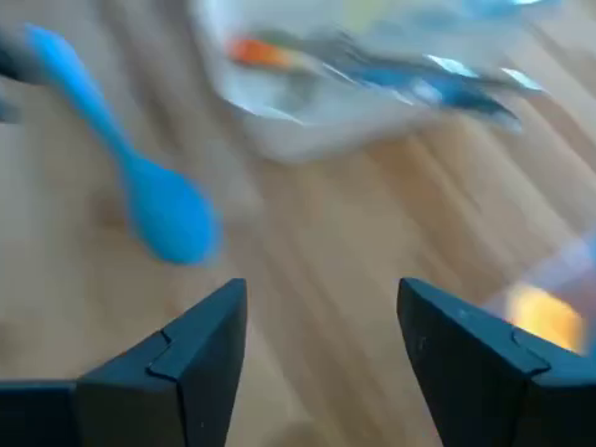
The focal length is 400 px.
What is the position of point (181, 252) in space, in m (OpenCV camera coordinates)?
(-0.081, 0.020, 0.281)

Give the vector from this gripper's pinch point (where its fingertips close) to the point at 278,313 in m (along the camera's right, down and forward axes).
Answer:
(-0.022, 0.043, 0.164)

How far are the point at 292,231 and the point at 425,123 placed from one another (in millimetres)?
133

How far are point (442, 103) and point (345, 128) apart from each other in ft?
0.243

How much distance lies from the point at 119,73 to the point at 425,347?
0.341m

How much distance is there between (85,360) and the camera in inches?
10.56

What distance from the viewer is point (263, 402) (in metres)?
0.257

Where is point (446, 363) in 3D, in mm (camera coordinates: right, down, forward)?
(30, 28, 81)

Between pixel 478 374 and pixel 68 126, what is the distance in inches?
13.77

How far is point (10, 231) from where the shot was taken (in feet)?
0.976

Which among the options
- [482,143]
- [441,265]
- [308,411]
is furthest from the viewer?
[482,143]

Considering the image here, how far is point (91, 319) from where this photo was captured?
0.276 m

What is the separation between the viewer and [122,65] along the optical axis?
0.338 m

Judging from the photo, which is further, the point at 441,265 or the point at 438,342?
the point at 441,265

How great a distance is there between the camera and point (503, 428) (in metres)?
0.064

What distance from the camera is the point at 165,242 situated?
0.921ft

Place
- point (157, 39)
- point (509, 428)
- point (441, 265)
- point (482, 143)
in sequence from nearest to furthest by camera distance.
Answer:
point (509, 428)
point (441, 265)
point (482, 143)
point (157, 39)

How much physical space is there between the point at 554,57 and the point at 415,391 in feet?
0.923

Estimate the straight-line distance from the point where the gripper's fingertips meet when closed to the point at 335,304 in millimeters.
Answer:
169

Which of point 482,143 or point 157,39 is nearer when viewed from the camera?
point 482,143

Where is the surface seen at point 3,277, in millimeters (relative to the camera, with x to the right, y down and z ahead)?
(-215, 39, 287)

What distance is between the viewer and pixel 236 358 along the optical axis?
9.1 cm

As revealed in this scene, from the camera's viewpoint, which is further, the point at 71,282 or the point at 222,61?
the point at 222,61

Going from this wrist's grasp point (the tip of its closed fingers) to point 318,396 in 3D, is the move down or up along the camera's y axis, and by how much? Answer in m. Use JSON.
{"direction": "down", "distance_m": 0.092}

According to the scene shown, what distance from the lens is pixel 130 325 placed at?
0.899 feet

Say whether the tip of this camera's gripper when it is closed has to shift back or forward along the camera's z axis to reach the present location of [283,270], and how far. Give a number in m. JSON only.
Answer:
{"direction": "forward", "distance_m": 0.172}

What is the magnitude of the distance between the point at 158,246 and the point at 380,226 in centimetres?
15.8
